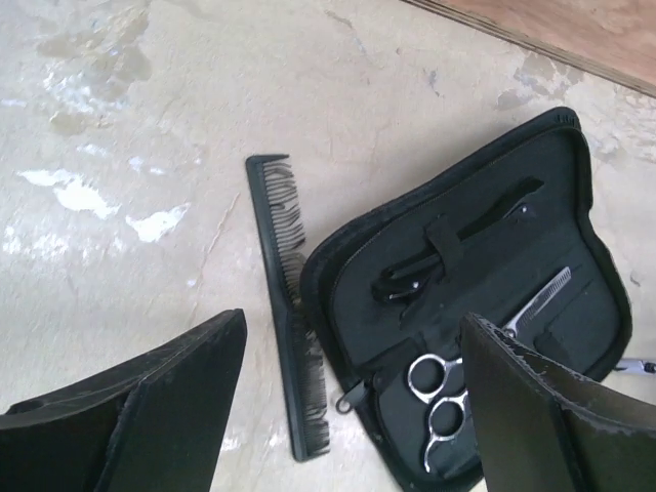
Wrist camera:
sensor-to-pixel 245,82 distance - 252 mm
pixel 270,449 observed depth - 244 mm
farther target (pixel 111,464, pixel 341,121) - pixel 341,121
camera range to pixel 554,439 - 68 mm
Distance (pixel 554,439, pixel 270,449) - 205 mm
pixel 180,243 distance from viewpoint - 238 mm
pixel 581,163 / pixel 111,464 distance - 306 mm
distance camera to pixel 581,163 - 281 mm
